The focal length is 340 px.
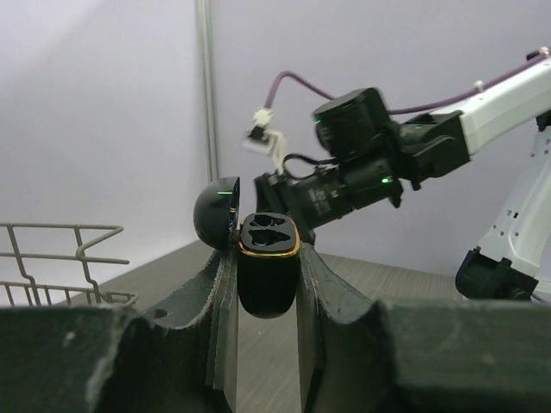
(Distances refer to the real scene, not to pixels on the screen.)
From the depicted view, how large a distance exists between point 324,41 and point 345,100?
0.556 m

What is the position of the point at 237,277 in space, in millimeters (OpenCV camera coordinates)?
(-14, 24, 117)

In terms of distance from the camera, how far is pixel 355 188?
0.357 metres

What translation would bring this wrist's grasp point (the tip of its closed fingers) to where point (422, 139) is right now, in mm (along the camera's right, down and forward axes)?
(153, -89, 196)

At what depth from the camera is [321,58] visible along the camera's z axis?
818 millimetres

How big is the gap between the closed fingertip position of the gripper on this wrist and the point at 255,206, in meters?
0.873

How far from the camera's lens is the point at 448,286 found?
70.2 centimetres

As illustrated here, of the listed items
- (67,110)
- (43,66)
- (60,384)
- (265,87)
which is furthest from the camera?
(265,87)

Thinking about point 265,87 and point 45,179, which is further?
point 265,87

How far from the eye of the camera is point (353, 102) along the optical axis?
329 millimetres

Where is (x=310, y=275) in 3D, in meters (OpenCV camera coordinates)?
(0.010, 0.020, 0.102)

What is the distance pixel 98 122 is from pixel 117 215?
8.53 inches

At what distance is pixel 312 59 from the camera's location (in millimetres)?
830

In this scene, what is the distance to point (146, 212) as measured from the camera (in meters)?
0.874

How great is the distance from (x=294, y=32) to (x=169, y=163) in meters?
0.472

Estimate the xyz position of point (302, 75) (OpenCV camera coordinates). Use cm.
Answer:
(6.7, -33.7, 85.3)

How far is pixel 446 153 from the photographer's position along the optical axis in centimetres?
34.6

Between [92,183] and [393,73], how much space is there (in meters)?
0.708

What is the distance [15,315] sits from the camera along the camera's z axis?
0.034 meters

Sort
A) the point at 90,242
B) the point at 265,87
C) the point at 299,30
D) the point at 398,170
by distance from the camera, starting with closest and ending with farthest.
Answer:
1. the point at 90,242
2. the point at 398,170
3. the point at 299,30
4. the point at 265,87

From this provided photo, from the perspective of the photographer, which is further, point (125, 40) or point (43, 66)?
point (125, 40)

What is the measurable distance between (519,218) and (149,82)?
2.670 ft

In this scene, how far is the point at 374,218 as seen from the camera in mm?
840

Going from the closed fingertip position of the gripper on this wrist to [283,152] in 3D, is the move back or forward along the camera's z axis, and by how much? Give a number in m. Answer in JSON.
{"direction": "forward", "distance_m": 0.242}

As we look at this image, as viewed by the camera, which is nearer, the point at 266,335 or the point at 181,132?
the point at 266,335

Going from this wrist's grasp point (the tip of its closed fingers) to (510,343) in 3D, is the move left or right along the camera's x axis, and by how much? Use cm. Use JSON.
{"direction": "right", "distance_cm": 2.6}

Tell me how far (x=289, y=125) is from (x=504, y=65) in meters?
0.483
